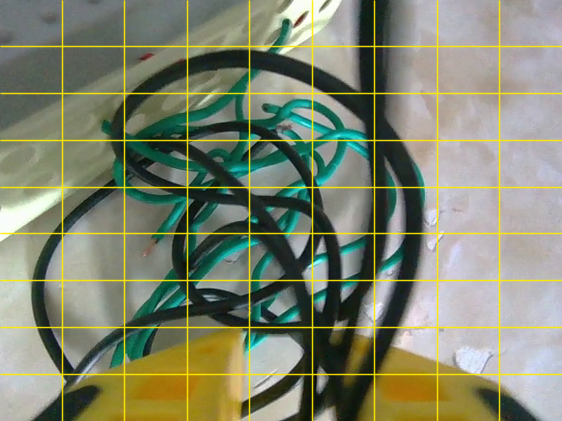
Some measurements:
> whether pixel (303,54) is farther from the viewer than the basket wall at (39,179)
yes
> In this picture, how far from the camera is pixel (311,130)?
15.3cm
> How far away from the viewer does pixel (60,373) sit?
10.9cm
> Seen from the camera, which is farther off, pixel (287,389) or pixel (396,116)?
pixel (396,116)
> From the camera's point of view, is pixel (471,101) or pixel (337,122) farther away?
pixel (471,101)
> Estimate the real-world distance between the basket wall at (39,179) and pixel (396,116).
13.7cm
